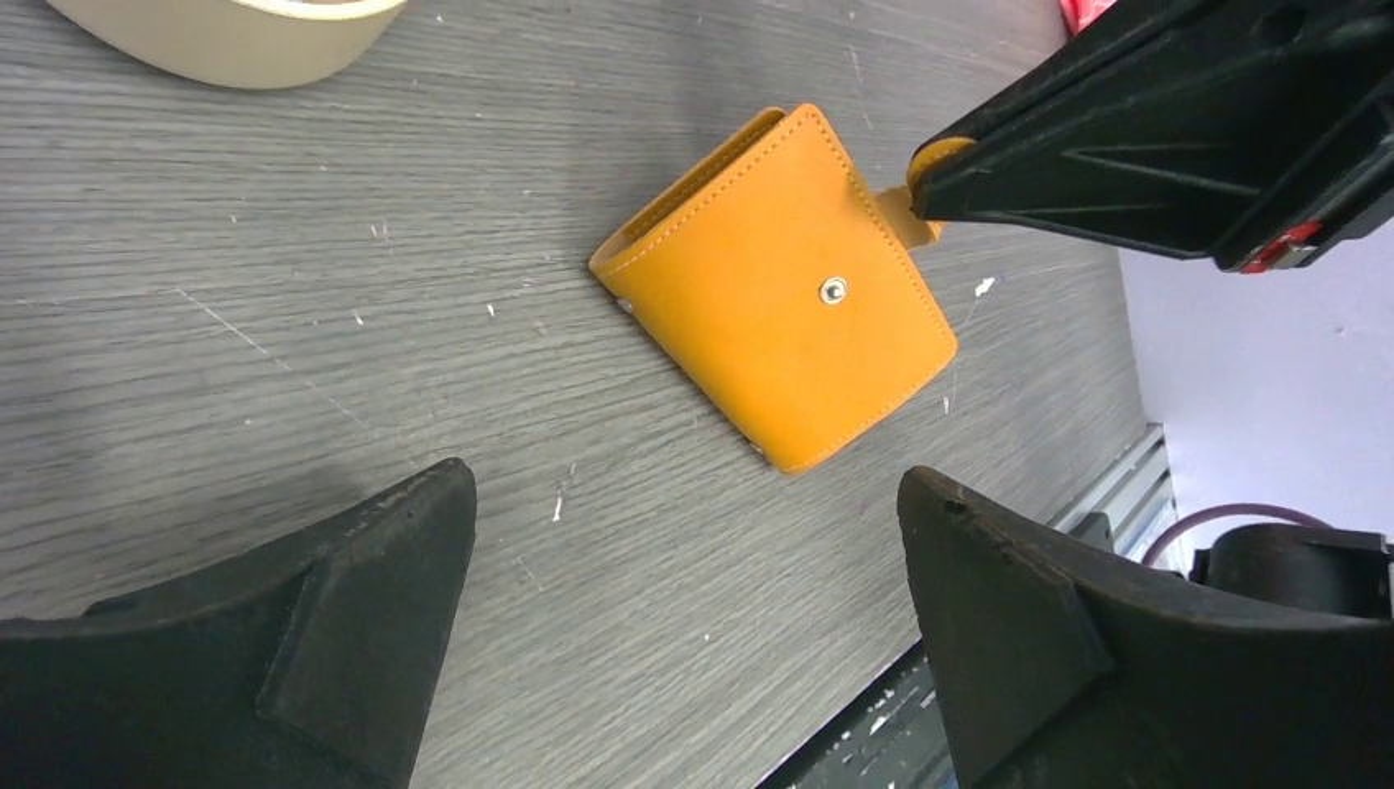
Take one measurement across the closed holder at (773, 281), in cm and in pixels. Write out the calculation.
Actual size ≈ 10.0 cm
Opposite edges: (690, 168), (906, 400)
Size in pixels = √((906 − 690)² + (400 − 168)²) = 317 px
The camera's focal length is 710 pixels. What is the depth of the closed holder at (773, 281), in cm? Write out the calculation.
Distance = focal length × actual size ÷ size in pixels = 710 × 10.0 ÷ 317 = 22.4 cm
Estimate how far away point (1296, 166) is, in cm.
16.2
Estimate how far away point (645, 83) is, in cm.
23.6
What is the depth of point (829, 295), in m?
0.210
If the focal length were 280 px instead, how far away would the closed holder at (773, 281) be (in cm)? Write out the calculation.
Distance = focal length × actual size ÷ size in pixels = 280 × 10.0 ÷ 317 = 8.8 cm
